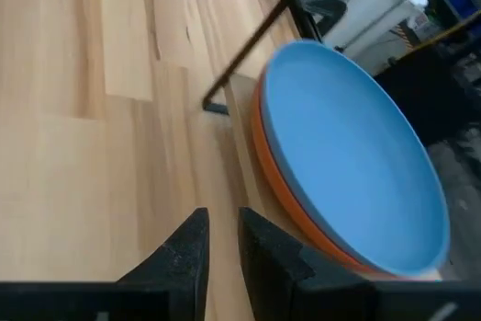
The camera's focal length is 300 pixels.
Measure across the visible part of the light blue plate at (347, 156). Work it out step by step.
Physical size ≈ 18.4 cm
Edges: (281, 48), (422, 272)
Apparent size = sqrt((422 - 281)^2 + (272 - 48)^2) = 265 px
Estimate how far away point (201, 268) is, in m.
0.068
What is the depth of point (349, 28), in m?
2.170
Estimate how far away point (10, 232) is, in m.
0.173
